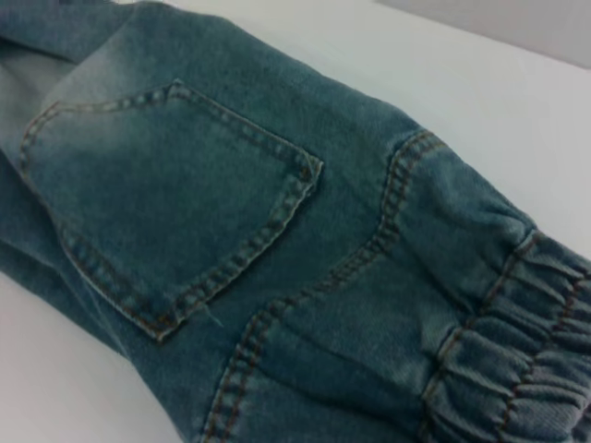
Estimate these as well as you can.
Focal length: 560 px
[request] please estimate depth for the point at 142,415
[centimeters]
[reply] The camera is 24.4 centimeters from the point at 142,415.
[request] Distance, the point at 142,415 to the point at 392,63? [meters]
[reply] 0.235 meters
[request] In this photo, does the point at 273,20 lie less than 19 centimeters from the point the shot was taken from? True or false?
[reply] False
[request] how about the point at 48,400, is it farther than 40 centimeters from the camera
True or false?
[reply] False
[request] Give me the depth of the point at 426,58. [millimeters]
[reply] Around 334 millimeters.
